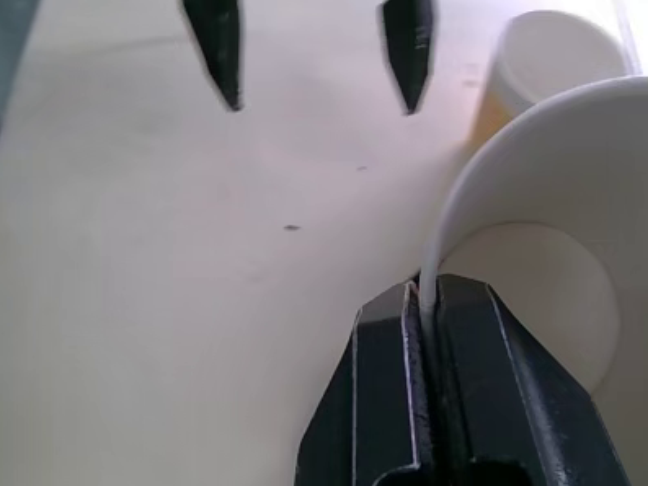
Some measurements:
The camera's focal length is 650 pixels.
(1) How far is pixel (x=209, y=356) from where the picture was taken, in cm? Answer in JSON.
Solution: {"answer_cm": 29.4}
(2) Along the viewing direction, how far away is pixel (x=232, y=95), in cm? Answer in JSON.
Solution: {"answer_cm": 24.2}
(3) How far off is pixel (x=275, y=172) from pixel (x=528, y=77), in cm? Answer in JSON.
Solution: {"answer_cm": 13.8}
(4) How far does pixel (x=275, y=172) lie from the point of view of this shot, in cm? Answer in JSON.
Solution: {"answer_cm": 34.8}
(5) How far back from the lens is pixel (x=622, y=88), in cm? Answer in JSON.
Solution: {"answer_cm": 8.0}
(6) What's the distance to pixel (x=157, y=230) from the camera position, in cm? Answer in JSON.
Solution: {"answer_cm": 32.2}
